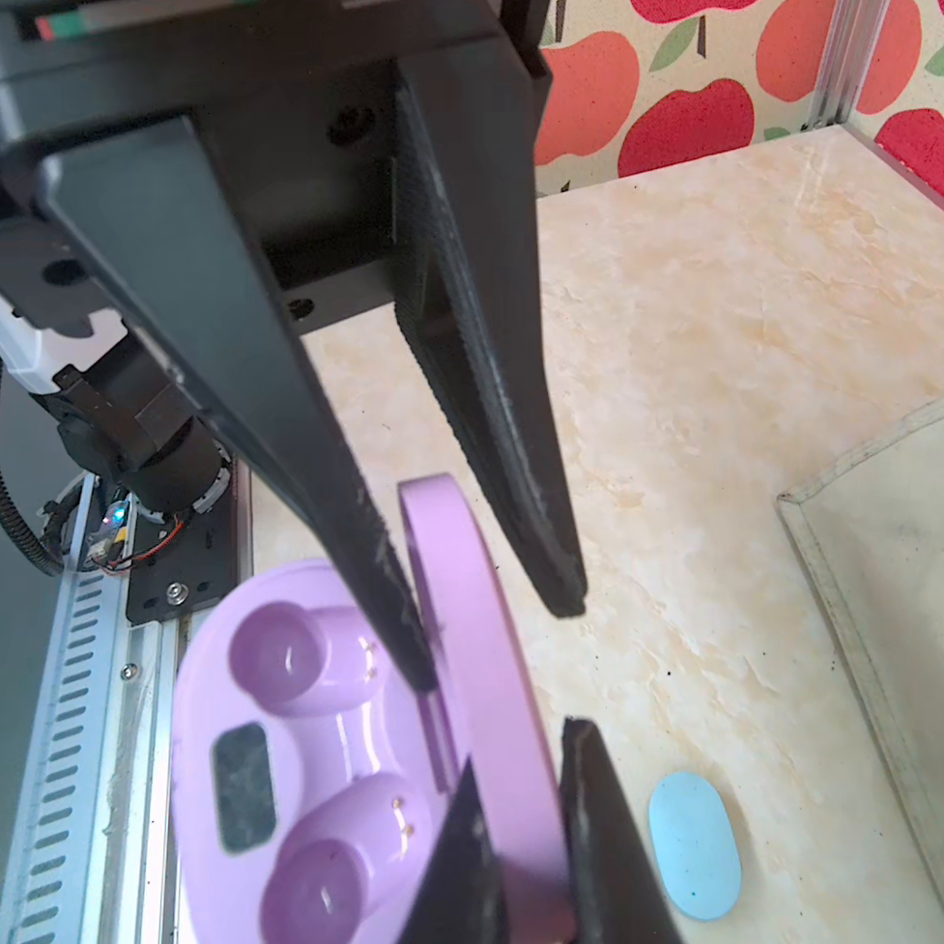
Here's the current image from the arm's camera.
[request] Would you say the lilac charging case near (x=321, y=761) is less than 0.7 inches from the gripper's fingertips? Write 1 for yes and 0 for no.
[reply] 0
